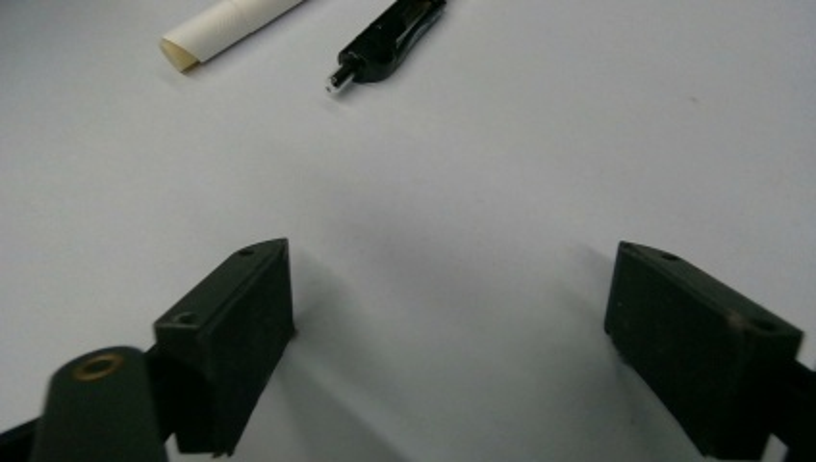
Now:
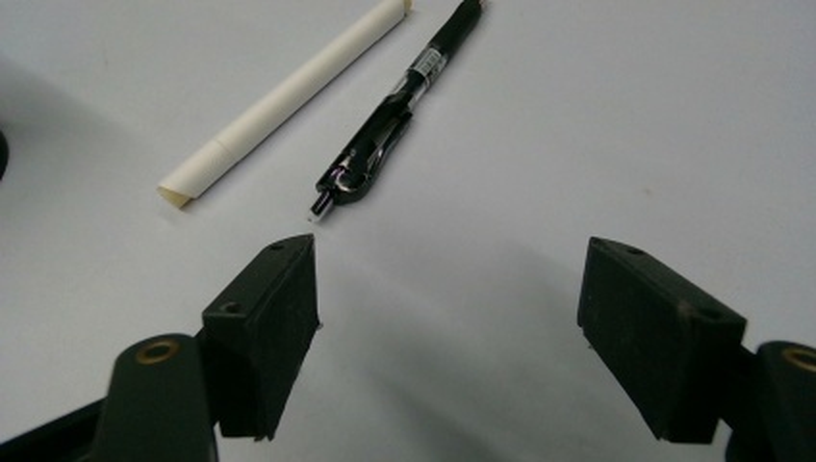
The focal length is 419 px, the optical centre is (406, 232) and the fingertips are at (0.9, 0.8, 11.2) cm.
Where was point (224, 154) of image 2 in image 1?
[238, 19]
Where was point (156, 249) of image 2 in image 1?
[154, 110]
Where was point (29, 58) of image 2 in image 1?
out of view
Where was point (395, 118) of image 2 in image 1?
[428, 2]
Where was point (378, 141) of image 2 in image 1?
[408, 22]
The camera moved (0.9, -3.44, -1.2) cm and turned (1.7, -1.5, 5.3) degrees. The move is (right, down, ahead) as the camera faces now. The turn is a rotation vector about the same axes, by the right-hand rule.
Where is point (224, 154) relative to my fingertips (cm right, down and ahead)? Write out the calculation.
Same point in image 1: (238, 19)
Lens distortion: small
With the camera's turn undone = (238, 19) rotated by (-1.7, 1.5, -5.3) degrees = (235, 52)
Parallax in y = 52 - 154 = -102 px
Pixels from centre = 52 - 232 = -180 px
Depth = (focal length * move down - pixels from centre * move ahead) / parallax = (419 * (-3.44) - (-180) * (-1.2)) / (-102) = (-1441.36 - 216) / (-102) = -1657.36 / (-102) = 16.2 cm
Right of the camera = (x - centre x) * depth / focal length = (224 - 406) * 16.2 / 419 = -7.0 cm
Down from the camera = (y - centre y) * depth / focal length = (154 - 232) * 16.2 / 419 = -3.0 cm
From the fingertips = (right, down, depth) - fingertips = (-7.0, -3.0, 16.2) - (0.9, 0.8, 11.2) = (-7.9, -3.8, 5.0) cm
If I closed now, would that point be between the fingertips? no
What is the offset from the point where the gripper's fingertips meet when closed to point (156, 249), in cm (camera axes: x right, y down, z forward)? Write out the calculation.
Same point in image 1: (154, 110)
Lens distortion: small
With the camera's turn undone = (154, 110) rotated by (-1.7, 1.5, -5.3) degrees = (161, 148)
Parallax in y = 148 - 249 = -101 px
Pixels from centre = 148 - 232 = -84 px
Depth = (focal length * move down - pixels from centre * move ahead) / parallax = (419 * (-3.44) - (-84) * (-1.2)) / (-101) = (-1441.36 - 100.8) / (-101) = -1542.16 / (-101) = 15.3 cm
Right of the camera = (x - centre x) * depth / focal length = (156 - 406) * 15.3 / 419 = -9.1 cm
Down from the camera = (y - centre y) * depth / focal length = (249 - 232) * 15.3 / 419 = 0.6 cm
From the fingertips = (right, down, depth) - fingertips = (-9.1, 0.6, 15.3) - (0.9, 0.8, 11.2) = (-10.0, -0.2, 4.1) cm
If I closed now, would that point be between the fingertips? no
